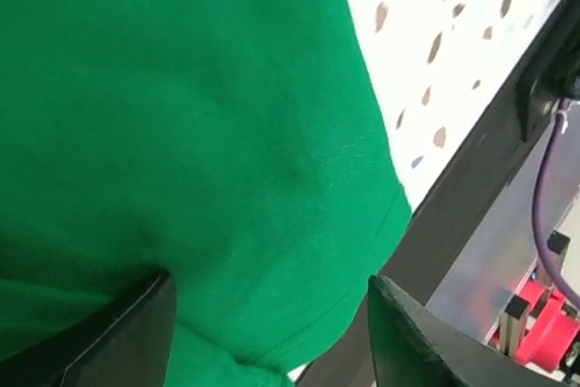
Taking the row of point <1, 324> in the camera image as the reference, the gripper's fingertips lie above it.
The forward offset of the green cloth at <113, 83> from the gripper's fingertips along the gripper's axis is 1.0 centimeters.
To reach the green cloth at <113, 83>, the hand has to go left.
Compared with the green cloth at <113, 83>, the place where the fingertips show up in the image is lower.
